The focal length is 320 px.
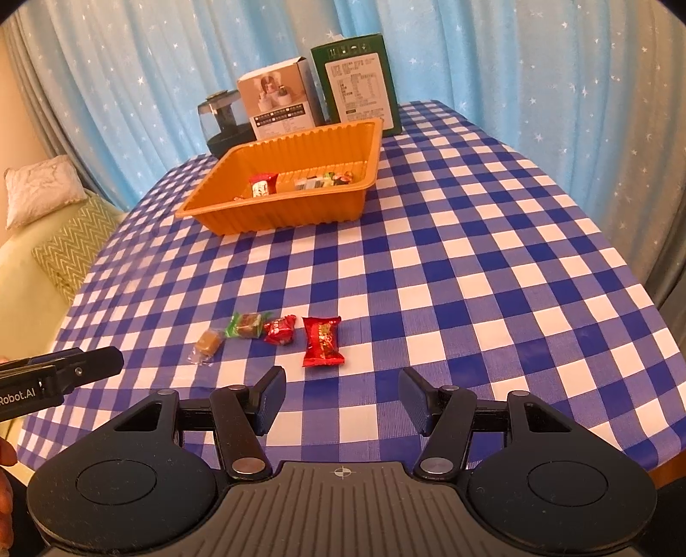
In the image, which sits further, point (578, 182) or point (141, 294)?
point (578, 182)

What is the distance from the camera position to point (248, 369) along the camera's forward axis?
0.877 feet

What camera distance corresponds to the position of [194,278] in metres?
0.383

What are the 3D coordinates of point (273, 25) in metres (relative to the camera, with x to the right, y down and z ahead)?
(-0.203, -0.799, 0.674)

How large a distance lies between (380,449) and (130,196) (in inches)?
63.09

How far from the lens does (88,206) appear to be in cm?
104.3

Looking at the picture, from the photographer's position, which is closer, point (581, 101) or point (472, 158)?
point (472, 158)

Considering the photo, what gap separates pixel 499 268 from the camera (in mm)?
277

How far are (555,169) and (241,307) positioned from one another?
93.5 centimetres

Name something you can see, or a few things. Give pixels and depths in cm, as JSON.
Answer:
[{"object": "orange tray", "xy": [275, 214], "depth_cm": 38.2}, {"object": "blue checked cloth", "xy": [493, 279], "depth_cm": 27.0}, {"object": "small red candy", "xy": [280, 329], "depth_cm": 26.6}, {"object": "larger red packet", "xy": [322, 341], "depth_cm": 25.1}, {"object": "green-wrapped candy", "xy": [248, 324], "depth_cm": 28.5}, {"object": "brown caramel", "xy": [208, 343], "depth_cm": 28.5}]

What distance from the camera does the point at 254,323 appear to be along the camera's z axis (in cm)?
28.4

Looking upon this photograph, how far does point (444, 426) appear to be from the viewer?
71mm

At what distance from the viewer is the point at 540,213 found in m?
0.315

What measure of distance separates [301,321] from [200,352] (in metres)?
0.103

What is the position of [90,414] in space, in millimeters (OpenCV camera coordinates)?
(-289, 136, 263)

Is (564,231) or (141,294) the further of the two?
(141,294)

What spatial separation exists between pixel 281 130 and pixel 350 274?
1.493 ft

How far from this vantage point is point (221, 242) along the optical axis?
1.389 feet
